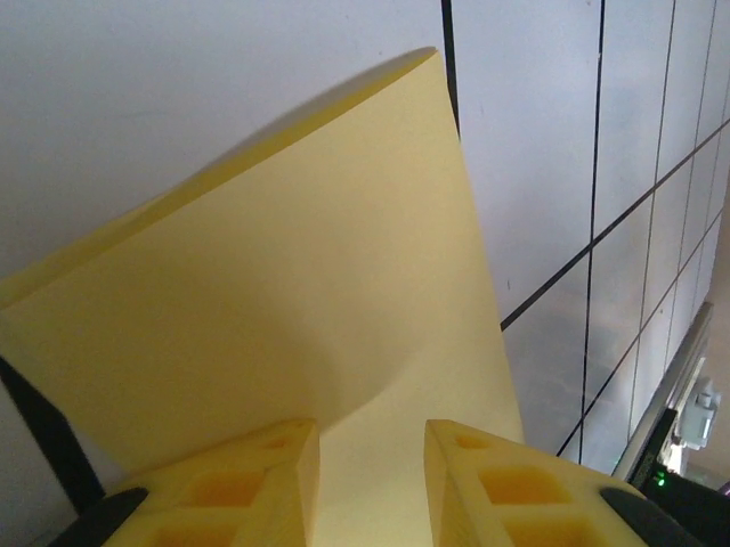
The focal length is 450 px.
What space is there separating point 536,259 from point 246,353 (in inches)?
4.67

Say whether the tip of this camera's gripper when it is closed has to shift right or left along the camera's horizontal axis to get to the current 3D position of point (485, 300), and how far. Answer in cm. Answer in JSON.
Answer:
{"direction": "right", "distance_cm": 3.4}

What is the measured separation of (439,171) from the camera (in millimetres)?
111

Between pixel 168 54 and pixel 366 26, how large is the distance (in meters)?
0.041

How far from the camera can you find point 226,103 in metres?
0.070

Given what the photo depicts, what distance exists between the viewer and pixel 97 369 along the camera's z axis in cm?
6.3

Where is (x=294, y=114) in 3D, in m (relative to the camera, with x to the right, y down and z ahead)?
(-0.012, -0.028, 0.079)

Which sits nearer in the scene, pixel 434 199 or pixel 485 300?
pixel 434 199

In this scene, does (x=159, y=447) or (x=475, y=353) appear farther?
(x=475, y=353)

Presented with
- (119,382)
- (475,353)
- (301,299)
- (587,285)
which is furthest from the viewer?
(587,285)

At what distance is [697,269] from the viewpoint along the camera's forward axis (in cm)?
43.5

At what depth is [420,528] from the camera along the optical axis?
0.122 metres

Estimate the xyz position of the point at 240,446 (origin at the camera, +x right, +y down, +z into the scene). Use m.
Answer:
(-0.021, 0.029, 0.077)

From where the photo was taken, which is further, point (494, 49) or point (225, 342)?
point (494, 49)

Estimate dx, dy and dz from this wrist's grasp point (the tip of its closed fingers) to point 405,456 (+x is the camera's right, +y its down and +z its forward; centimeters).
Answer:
(0.9, 1.2, 2.2)

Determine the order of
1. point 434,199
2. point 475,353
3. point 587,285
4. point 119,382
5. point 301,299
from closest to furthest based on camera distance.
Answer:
1. point 119,382
2. point 301,299
3. point 434,199
4. point 475,353
5. point 587,285

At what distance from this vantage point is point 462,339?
126 millimetres

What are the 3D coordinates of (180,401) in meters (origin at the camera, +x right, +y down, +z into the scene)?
(-0.029, 0.020, 0.072)

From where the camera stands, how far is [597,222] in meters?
0.203

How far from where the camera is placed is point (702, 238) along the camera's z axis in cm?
42.5

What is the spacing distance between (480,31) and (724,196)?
1.849 feet

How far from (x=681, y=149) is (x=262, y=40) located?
1.062 feet

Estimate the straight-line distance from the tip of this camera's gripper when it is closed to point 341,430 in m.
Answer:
0.008

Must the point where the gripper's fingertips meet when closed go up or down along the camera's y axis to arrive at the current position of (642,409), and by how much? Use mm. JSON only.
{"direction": "down", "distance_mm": 74}

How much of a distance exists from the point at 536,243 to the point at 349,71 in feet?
0.334

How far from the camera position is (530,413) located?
0.609 feet

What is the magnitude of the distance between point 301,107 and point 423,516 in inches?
4.33
